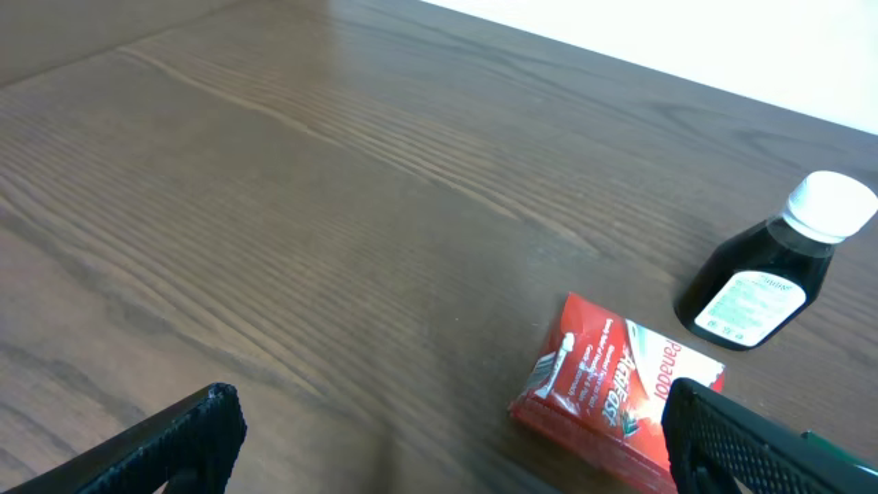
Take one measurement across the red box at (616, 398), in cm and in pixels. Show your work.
Real span ≈ 7.3 cm
Endpoints: (587, 460), (649, 329)
Span in the image = √((649 − 587)² + (460 − 329)²) = 145 px
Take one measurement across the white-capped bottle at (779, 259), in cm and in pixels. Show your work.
Real span ≈ 4.6 cm
Endpoints: (753, 228), (813, 299)
Span in the image = √((813 − 753)² + (299 − 228)²) = 93 px
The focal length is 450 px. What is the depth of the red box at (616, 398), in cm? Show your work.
Depth = focal length × real span / span in the image = 450 × 7.3 / 145 = 22.7 cm
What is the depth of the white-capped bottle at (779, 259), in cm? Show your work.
Depth = focal length × real span / span in the image = 450 × 4.6 / 93 = 22.3 cm
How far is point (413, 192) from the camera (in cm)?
34.2
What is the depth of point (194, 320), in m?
0.251
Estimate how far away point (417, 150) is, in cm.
38.0
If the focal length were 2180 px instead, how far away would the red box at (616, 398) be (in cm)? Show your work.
Depth = focal length × real span / span in the image = 2180 × 7.3 / 145 = 109.8 cm
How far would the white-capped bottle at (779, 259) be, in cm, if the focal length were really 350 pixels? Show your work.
Depth = focal length × real span / span in the image = 350 × 4.6 / 93 = 17.3 cm
